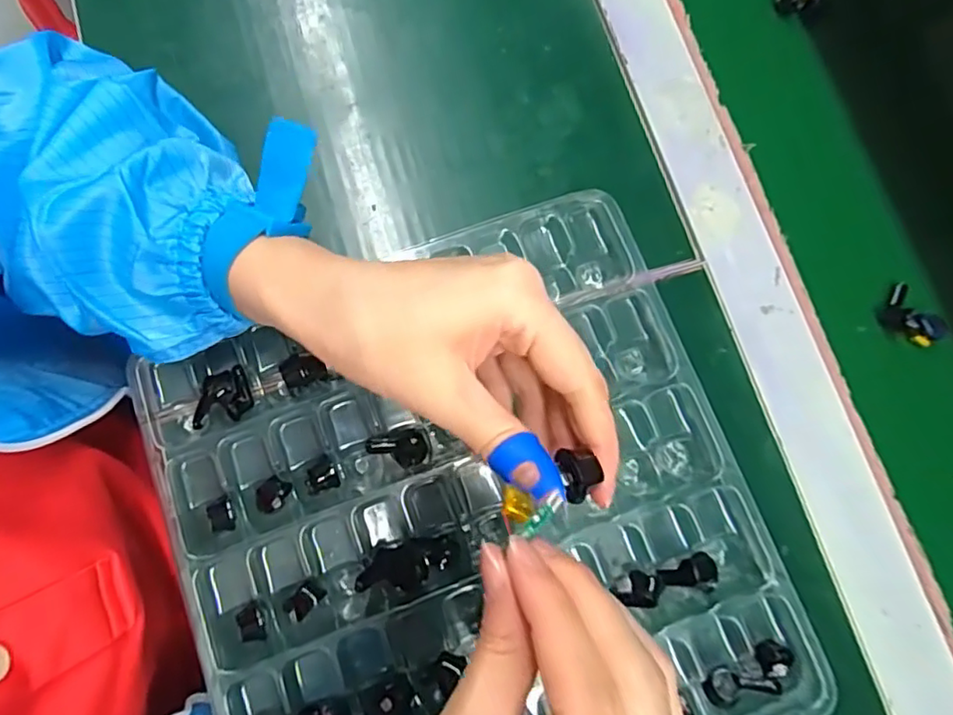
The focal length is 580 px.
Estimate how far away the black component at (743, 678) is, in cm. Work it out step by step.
Endpoints: (710, 703), (794, 654)
Real size ≈ 4.3 cm
Size in pixels = √((794 - 710)² + (703 - 654)²) = 97 px
Depth = focal length × real size / size in pixels = 580 × 4.3 / 97 = 25.7 cm
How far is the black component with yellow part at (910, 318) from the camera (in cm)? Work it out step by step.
Endpoints: (889, 288), (942, 340)
Real size ≈ 4.1 cm
Size in pixels = √((942 - 889)² + (340 - 288)²) = 74 px
Depth = focal length × real size / size in pixels = 580 × 4.1 / 74 = 32.1 cm
